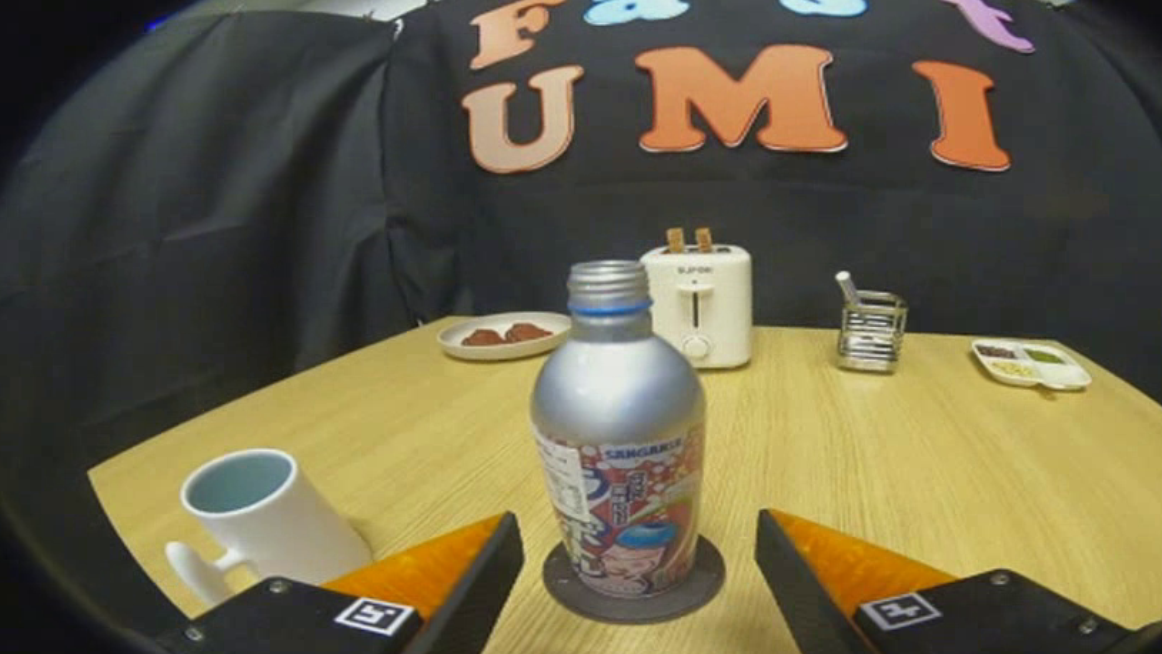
To crop away whatever lies beyond the silver bottle at [615, 401], on the side opposite the white mug, which edge of the image would you trim, right or left? right
If the robot kept only the right half of the image, would the white mug still be visible? no
